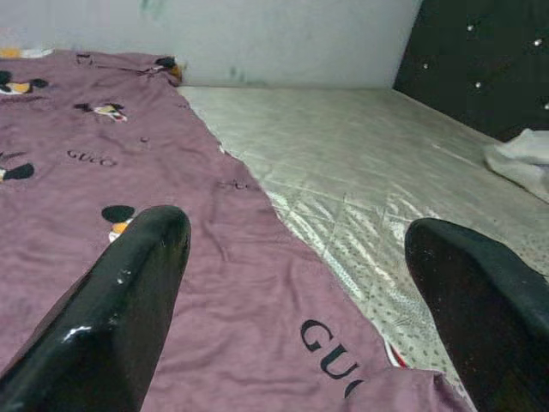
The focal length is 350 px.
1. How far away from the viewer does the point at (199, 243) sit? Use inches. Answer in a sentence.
The estimated depth of the point at (199, 243) from the camera is 22.9 inches.
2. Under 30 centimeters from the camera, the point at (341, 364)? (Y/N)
N.
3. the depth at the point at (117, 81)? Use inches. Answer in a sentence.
The range from the camera to the point at (117, 81) is 41.1 inches.
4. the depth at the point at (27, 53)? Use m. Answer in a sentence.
The point at (27, 53) lies at roughly 0.996 meters from the camera.
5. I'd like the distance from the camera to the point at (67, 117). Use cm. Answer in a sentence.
The depth of the point at (67, 117) is 83.5 centimeters.
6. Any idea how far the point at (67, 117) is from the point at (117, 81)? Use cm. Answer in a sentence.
The 3D distance between the point at (67, 117) and the point at (117, 81) comes to 26.3 centimeters.
